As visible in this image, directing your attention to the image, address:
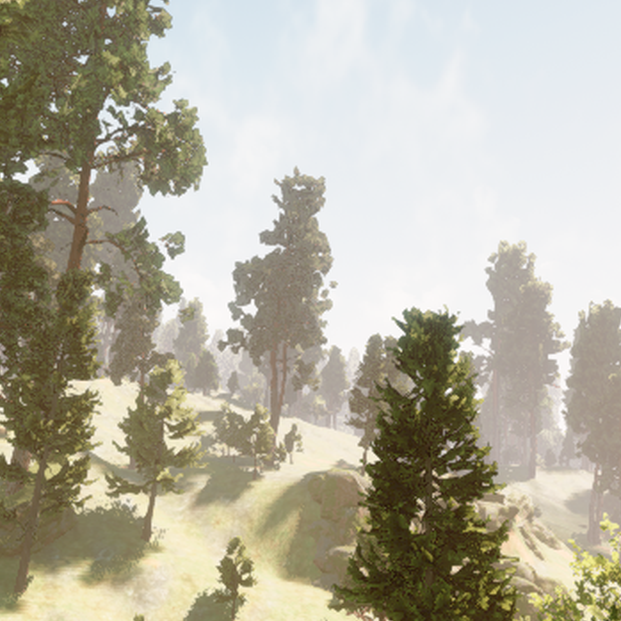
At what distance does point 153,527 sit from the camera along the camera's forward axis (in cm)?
5314

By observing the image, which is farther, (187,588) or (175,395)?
(175,395)

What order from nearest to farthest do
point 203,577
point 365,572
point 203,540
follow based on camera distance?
point 203,577 < point 365,572 < point 203,540

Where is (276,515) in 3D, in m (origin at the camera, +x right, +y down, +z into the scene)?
(-3.56, 21.42, 56.99)

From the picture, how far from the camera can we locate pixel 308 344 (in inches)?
3119

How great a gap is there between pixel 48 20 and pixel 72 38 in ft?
12.8

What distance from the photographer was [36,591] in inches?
1554

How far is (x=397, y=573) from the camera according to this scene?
22135 mm

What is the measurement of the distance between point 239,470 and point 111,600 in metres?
28.3

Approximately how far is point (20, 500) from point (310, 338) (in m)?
43.1

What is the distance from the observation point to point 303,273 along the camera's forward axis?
78853 millimetres

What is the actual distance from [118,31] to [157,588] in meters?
46.2

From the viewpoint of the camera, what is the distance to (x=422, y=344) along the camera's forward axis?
26.0 metres

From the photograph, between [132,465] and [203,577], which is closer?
[203,577]

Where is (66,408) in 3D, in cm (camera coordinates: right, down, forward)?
(-1868, 767, 4200)

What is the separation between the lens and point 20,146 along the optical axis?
1624 inches

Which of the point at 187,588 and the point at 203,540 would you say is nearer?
the point at 187,588

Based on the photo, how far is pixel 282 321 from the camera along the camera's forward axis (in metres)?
79.4

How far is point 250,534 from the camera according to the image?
55.4m

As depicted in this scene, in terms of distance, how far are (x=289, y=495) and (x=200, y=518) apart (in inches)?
382

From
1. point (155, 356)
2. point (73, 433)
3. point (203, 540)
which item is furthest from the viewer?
point (155, 356)

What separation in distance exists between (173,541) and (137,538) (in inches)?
138

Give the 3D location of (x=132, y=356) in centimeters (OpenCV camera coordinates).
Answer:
(-2224, 611, 6940)
